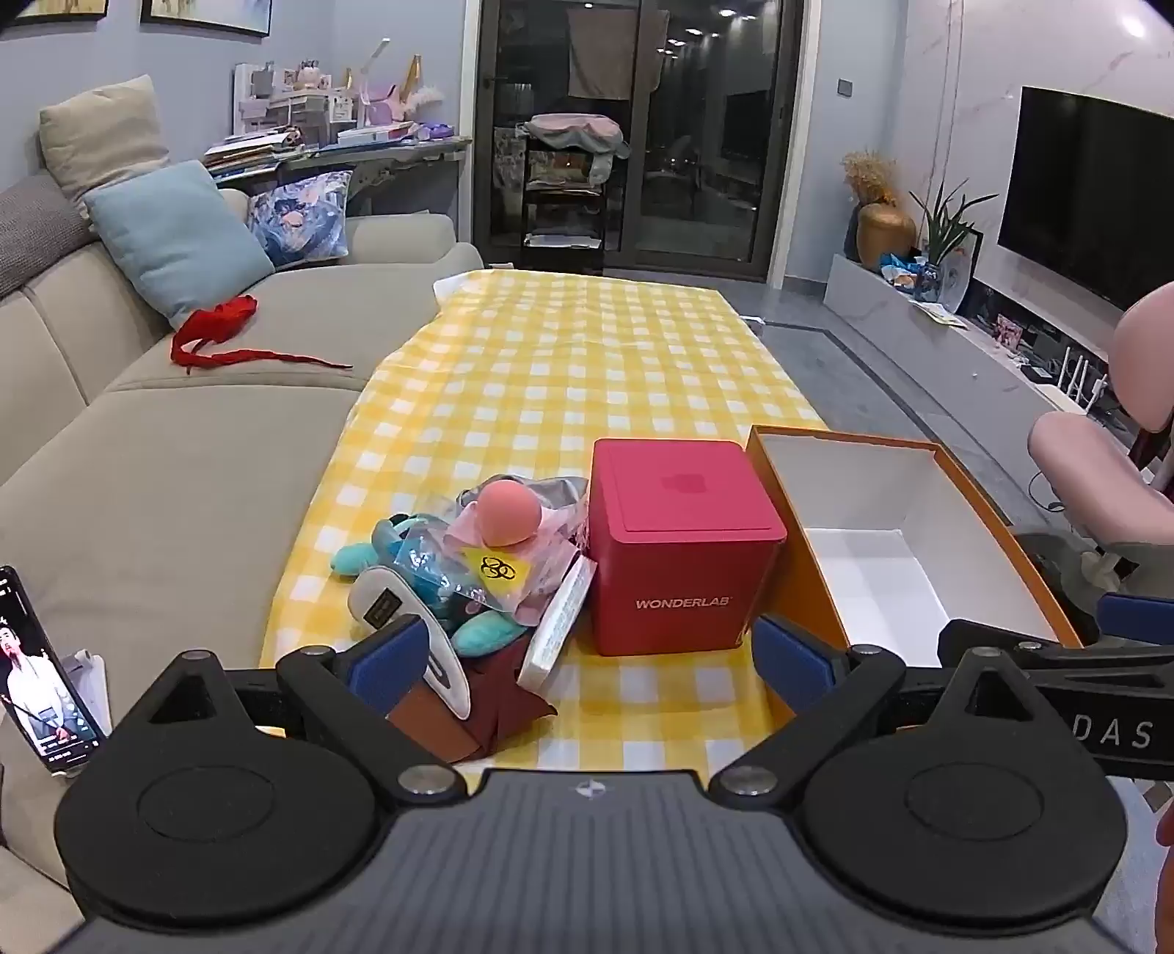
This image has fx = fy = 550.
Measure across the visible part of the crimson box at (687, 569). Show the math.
True size ~ 16.0 cm
Opposite edges: (687, 440), (687, 651)
Size in pixels = 651 - 440 = 211 px
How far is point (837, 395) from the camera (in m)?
1.770
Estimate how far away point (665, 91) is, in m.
2.358
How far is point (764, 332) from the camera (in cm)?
222.3
